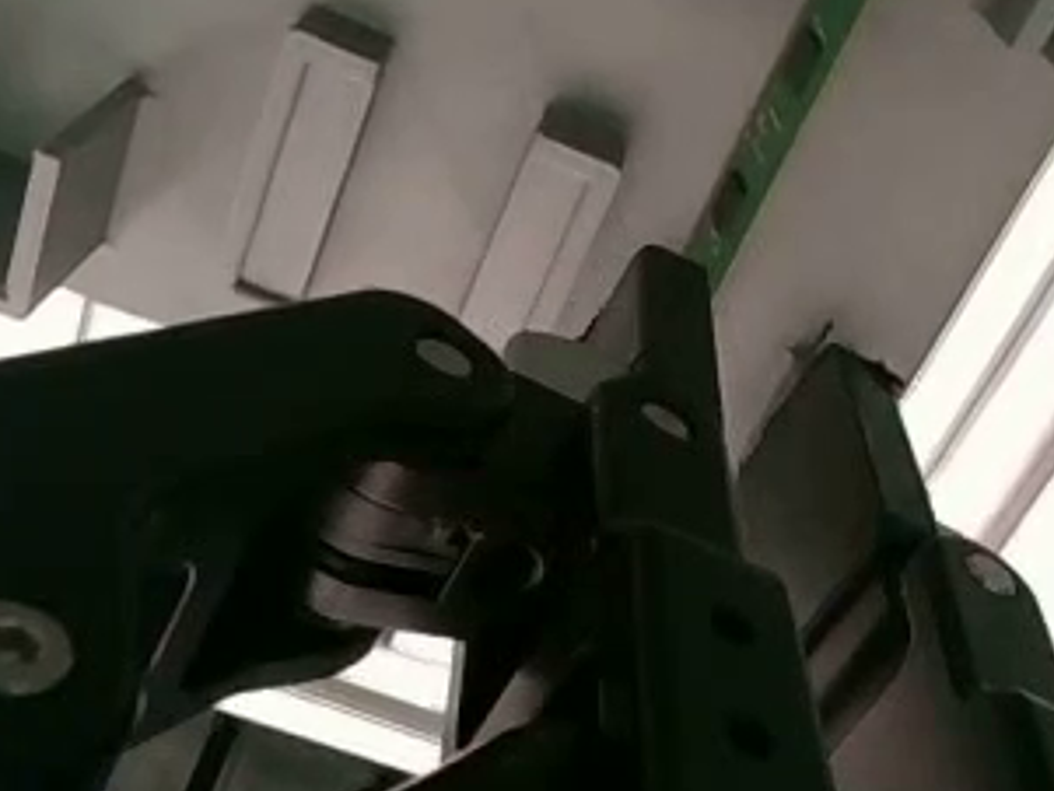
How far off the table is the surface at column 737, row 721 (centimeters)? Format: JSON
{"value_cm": 19.3}
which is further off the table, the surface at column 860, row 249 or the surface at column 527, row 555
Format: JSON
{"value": "surface at column 527, row 555"}
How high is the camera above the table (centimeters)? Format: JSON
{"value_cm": 25.6}
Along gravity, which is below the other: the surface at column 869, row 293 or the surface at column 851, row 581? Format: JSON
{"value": "surface at column 869, row 293"}
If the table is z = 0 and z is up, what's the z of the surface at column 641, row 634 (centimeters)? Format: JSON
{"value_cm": 18.7}
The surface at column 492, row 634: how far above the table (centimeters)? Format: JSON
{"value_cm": 16.7}
